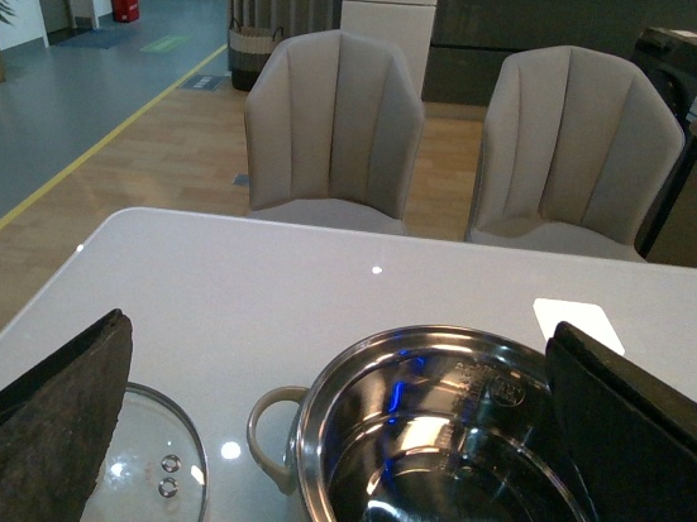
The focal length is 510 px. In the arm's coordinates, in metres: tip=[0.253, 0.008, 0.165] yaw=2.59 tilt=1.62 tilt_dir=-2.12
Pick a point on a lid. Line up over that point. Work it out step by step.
Lid: at (153, 477)
Where the gripper would land: below the picture
Error right in the picture: about -0.124 m
Error up in the picture: about 0.220 m
Picture right, in the arm's axes = (cos(yaw), sin(yaw)) = (cos(2.59), sin(2.59)) = (-0.852, 0.524)
Picture up, in the arm's axes = (-sin(yaw), cos(yaw)) = (-0.524, -0.852)
Move = error right * picture right + error up * picture up = -0.124 * (-0.852, 0.524) + 0.220 * (-0.524, -0.852) = (-0.010, -0.252) m
New position = tip + move = (0.253, 0.008) + (-0.010, -0.252) = (0.243, -0.244) m
Length of the move = sqrt((-0.010)^2 + (-0.252)^2) = 0.252 m
Lined up already (within 0.02 m)? 0.252 >= 0.02, so no
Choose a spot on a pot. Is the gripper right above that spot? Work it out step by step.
Pot: at (428, 424)
Where the gripper would land: below the picture
Error right in the picture: about 0.113 m
Error up in the picture: about 0.219 m
Picture right, in the arm's axes = (cos(yaw), sin(yaw)) = (cos(2.59), sin(2.59)) = (-0.852, 0.524)
Picture up, in the arm's axes = (-sin(yaw), cos(yaw)) = (-0.524, -0.852)
Move = error right * picture right + error up * picture up = 0.113 * (-0.852, 0.524) + 0.219 * (-0.524, -0.852) = (-0.211, -0.127) m
New position = tip + move = (0.253, 0.008) + (-0.211, -0.127) = (0.042, -0.119) m
Length of the move = sqrt((-0.211)^2 + (-0.127)^2) = 0.246 m
Lined up (within 0.02 m)? 0.246 >= 0.02, so no
